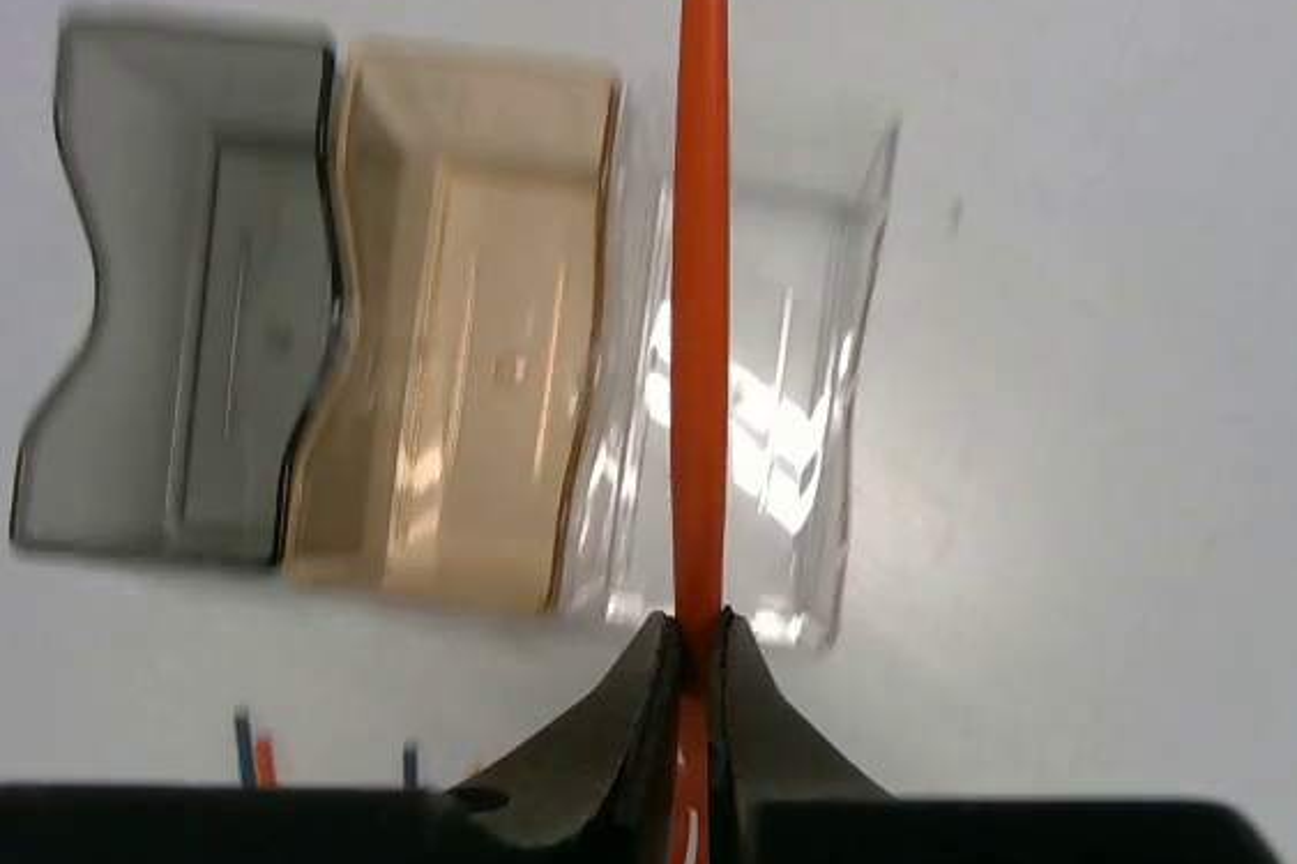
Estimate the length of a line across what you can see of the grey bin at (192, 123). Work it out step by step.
Physical size ~ 17.3 cm
Opposite edges: (160, 557), (214, 25)
Size in the image = sqrt((214 - 160)**2 + (557 - 25)**2) = 535 px
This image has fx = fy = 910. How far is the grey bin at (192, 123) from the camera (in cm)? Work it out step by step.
Distance = focal length * physical size / size in the image = 910 * 17.3 / 535 = 29.4 cm
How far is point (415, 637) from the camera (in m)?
0.325
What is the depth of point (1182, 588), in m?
0.330
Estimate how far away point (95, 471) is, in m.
0.287
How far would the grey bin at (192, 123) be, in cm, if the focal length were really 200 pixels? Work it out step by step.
Distance = focal length * physical size / size in the image = 200 * 17.3 / 535 = 6.5 cm
